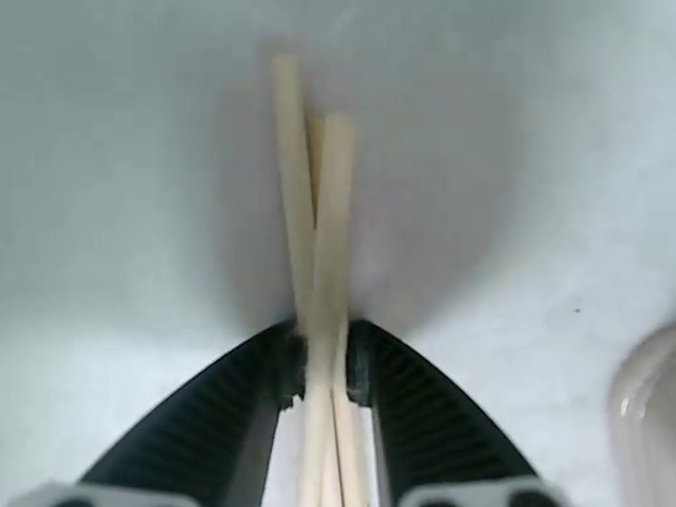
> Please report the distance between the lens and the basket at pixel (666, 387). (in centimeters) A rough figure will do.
Approximately 12 cm
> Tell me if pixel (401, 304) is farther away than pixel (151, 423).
Yes
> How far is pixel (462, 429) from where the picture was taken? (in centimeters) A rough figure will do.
Approximately 9 cm
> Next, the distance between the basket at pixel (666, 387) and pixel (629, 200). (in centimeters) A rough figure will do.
Approximately 4 cm
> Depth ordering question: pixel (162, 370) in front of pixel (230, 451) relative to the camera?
No
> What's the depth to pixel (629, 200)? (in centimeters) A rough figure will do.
Approximately 12 cm
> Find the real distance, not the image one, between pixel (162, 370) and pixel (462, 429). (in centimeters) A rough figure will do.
Approximately 7 cm
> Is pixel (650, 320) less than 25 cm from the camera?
Yes
